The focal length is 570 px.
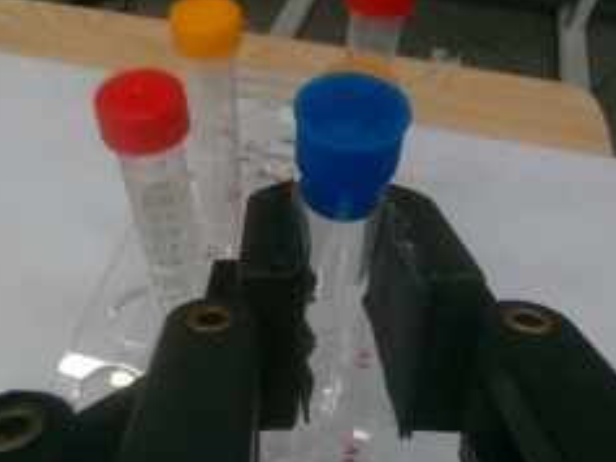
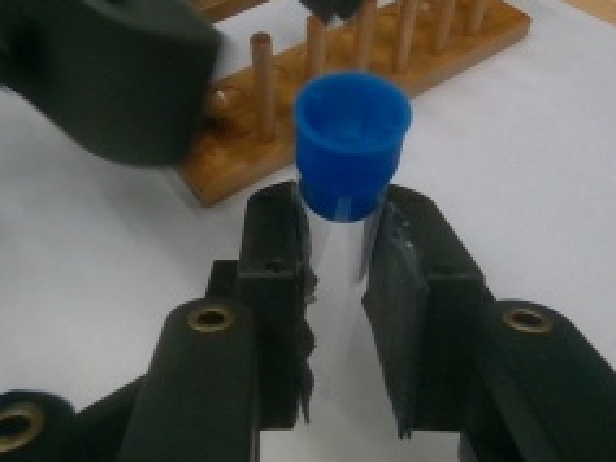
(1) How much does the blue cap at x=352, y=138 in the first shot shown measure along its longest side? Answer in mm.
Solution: 19mm
